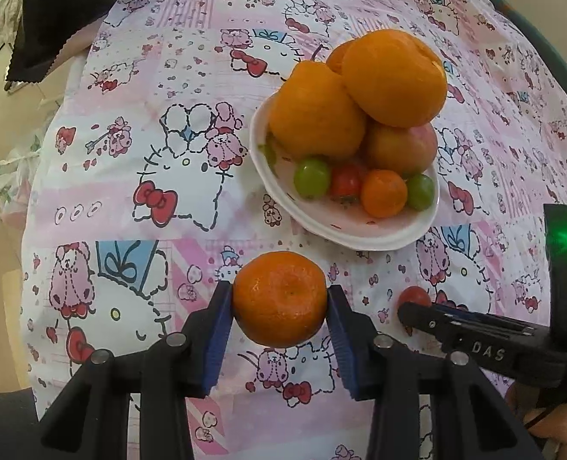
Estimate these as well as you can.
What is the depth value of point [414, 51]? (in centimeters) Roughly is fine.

13

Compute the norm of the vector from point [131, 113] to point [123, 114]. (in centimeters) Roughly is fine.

1

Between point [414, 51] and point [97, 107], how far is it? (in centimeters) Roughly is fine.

30

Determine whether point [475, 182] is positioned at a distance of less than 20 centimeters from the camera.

No

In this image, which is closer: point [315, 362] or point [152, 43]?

point [315, 362]

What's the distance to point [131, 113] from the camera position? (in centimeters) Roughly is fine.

22

